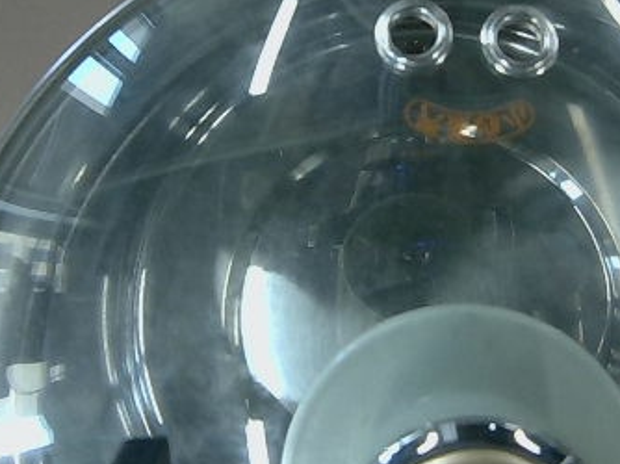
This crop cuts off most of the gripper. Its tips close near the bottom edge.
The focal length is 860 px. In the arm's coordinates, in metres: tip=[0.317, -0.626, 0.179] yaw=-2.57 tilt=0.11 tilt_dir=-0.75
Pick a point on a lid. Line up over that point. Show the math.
Lid: at (422, 34)
Going straight down, the gripper lands at: (427, 448)
Offset right in the picture ≈ 0.002 m
Offset up in the picture ≈ 0.085 m
Picture right, in the arm's axes = (cos(yaw), sin(yaw)) = (cos(-2.57), sin(-2.57)) = (-0.841, -0.541)
Picture up, in the arm's axes = (-sin(yaw), cos(yaw)) = (0.541, -0.841)
Move = offset right · picture right + offset up · picture up = 0.002 · (-0.841, -0.541) + 0.085 · (0.541, -0.841) = (0.044, -0.073) m
Target = tip + move = (0.317, -0.626) + (0.044, -0.073) = (0.361, -0.699) m
Distance to move = √(0.044² + (-0.073)²) = 0.085 m
Already lined up (within 0.02 m)? 0.085 ≥ 0.02, so no
